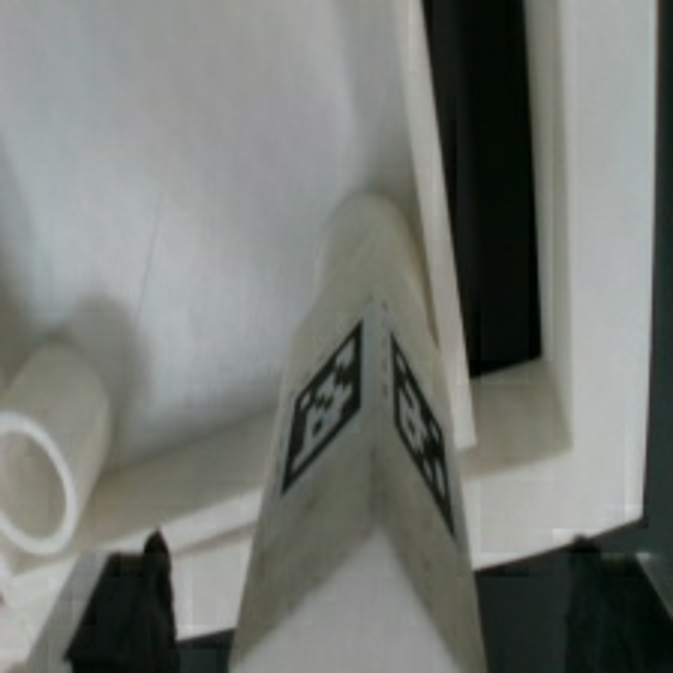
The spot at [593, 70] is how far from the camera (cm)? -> around 10.9 cm
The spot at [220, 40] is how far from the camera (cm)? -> around 14.0 cm
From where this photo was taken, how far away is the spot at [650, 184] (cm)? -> around 11.5 cm
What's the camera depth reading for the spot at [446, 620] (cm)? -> around 7.5 cm
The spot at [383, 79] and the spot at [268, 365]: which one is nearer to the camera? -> the spot at [383, 79]
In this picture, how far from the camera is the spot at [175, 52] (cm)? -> around 14.1 cm
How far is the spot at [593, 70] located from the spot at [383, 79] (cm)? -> around 5.6 cm
